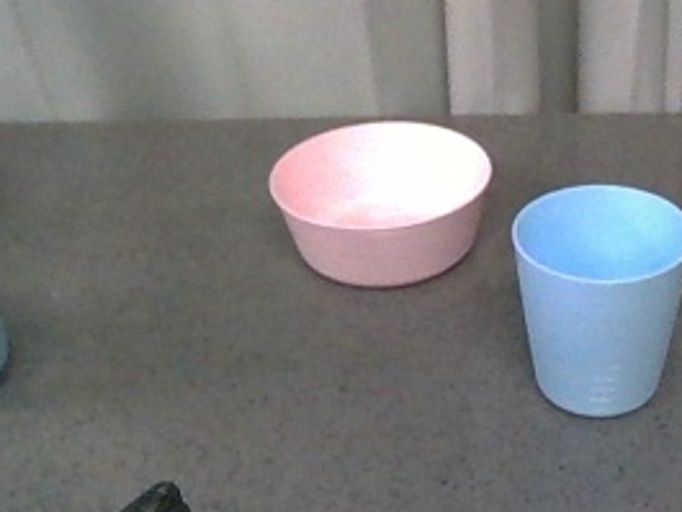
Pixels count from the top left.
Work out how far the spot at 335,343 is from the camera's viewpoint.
513 mm
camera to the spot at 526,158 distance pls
666 mm
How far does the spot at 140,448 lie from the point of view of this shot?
464 mm
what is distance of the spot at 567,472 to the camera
418 mm
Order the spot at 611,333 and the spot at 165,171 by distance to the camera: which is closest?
the spot at 611,333
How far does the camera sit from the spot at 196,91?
771 mm
